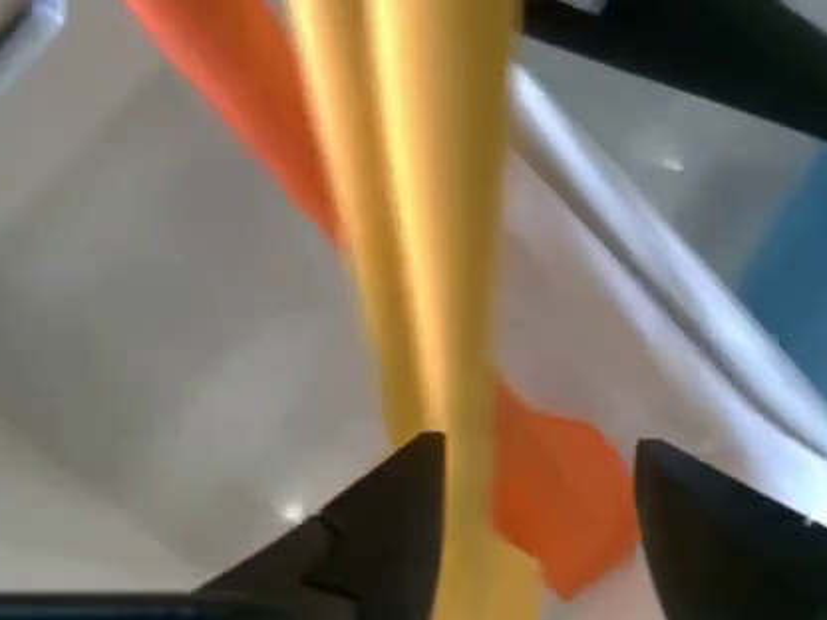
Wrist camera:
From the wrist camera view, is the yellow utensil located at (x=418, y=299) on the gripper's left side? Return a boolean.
true
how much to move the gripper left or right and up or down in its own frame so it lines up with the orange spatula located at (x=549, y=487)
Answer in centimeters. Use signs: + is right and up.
0.8, -3.5
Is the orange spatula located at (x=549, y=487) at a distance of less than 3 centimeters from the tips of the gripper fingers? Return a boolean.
false
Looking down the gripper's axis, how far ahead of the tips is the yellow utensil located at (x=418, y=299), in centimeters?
1.3
